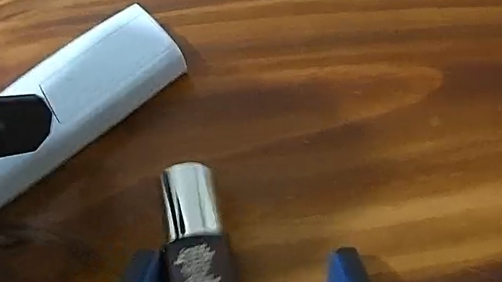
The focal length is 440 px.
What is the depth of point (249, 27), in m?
0.175
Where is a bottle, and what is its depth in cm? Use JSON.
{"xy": [198, 259], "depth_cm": 11.6}
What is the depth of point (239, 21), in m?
0.177
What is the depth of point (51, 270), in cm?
13.8
